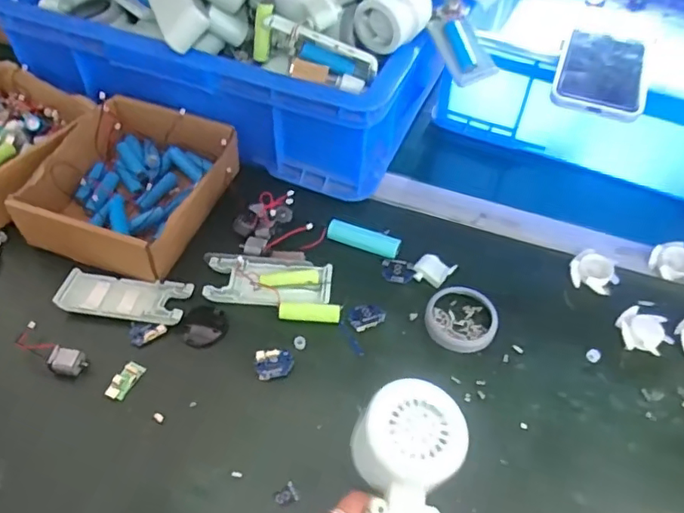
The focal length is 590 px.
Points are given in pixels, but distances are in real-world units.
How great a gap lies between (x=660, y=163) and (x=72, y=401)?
56.9cm

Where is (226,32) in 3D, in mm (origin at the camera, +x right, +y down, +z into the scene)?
(-103, -202, 526)

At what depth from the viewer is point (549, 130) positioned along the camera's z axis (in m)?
0.604

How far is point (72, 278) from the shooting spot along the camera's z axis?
1.621 ft

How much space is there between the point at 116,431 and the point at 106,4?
0.404m

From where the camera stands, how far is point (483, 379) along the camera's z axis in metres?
0.455

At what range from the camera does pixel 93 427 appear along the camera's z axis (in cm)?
42.2

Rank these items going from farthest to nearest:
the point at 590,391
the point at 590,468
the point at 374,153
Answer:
the point at 374,153
the point at 590,391
the point at 590,468

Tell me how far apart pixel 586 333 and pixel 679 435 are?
3.83 inches

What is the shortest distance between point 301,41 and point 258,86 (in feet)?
0.179

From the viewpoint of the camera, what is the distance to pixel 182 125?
558 mm

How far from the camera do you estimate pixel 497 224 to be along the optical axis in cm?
56.1

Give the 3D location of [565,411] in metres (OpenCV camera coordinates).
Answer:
(0.168, 0.117, 0.441)

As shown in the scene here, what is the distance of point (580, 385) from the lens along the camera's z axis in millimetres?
457

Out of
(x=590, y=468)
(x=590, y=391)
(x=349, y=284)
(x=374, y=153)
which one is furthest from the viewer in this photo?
(x=374, y=153)

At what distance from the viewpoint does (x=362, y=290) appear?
1.654 feet

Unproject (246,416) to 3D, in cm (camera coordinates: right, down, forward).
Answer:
(-7.0, 11.8, 43.1)

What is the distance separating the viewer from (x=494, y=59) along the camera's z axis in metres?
0.540

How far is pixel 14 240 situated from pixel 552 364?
47.9 centimetres

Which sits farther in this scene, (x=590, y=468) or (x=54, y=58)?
(x=54, y=58)

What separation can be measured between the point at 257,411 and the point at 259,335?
0.063 metres
